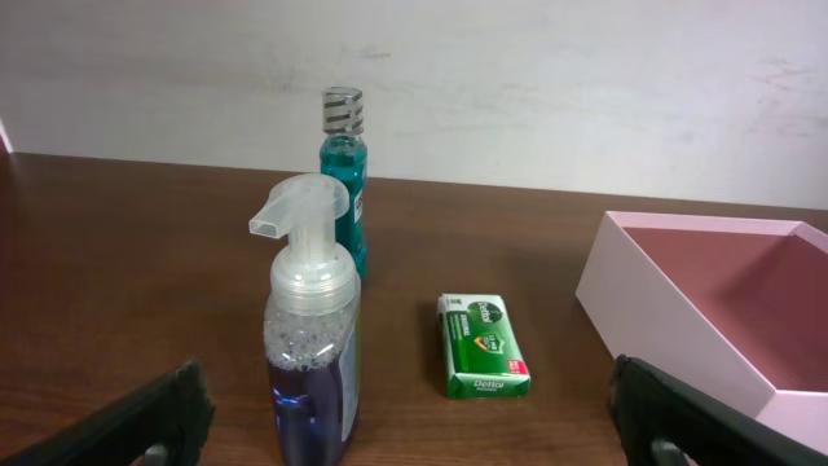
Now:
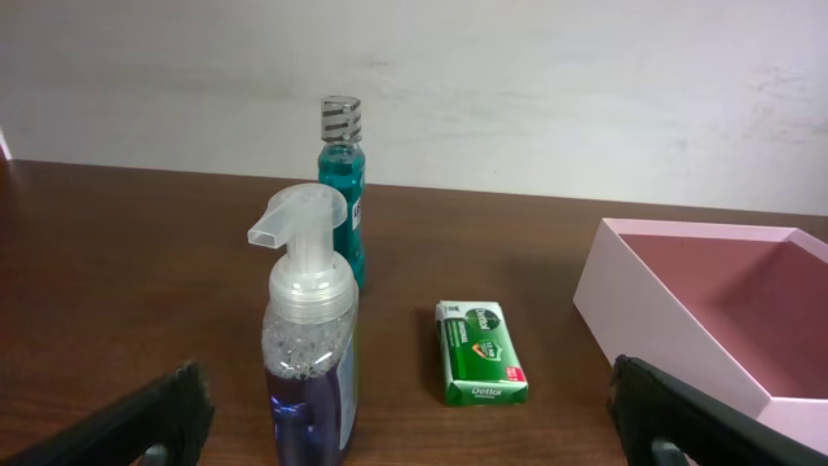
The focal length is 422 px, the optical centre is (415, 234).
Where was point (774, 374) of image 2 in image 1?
[778, 367]
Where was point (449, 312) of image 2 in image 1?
[451, 305]
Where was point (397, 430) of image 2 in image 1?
[399, 422]
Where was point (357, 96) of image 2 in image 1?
[359, 87]
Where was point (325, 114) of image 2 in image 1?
[327, 105]
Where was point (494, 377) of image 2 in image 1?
[497, 370]
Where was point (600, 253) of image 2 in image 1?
[604, 246]
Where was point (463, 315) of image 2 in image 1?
[466, 308]
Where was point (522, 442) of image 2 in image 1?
[524, 434]
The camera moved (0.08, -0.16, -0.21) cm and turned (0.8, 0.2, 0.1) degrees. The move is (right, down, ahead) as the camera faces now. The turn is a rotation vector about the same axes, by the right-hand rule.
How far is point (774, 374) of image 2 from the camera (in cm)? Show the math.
Match in image 1: (778, 367)
Lens distortion: small
With the camera's turn undone = (778, 367) rotated by (-0.8, -0.2, -0.1) degrees = (777, 372)
Disparity in x = 777 - 774 = 3 px, too small to triangulate
Depth by eye ~ 35.4 cm
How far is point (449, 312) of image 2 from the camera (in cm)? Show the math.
Match in image 1: (451, 305)
Lens distortion: small
With the camera's turn undone = (451, 305) rotated by (-0.8, -0.2, -0.1) degrees = (450, 311)
Disparity in x = 450 - 449 = 1 px, too small to triangulate
Depth by eye ~ 34.5 cm
